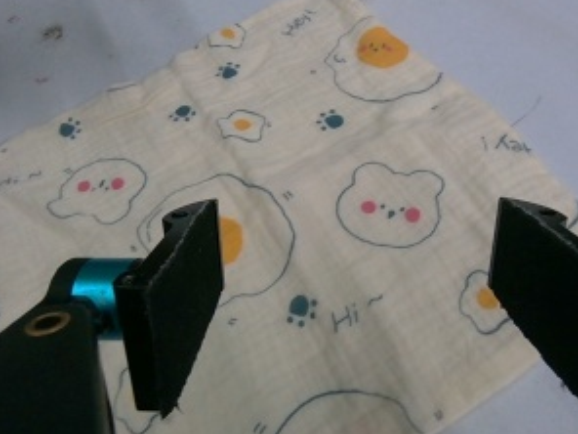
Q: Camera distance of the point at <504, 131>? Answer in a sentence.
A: It's 9.1 in away.
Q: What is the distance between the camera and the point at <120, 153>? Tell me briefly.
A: 10.7 in, roughly.
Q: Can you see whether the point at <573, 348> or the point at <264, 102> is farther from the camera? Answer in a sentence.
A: The more distant is the point at <264, 102>.
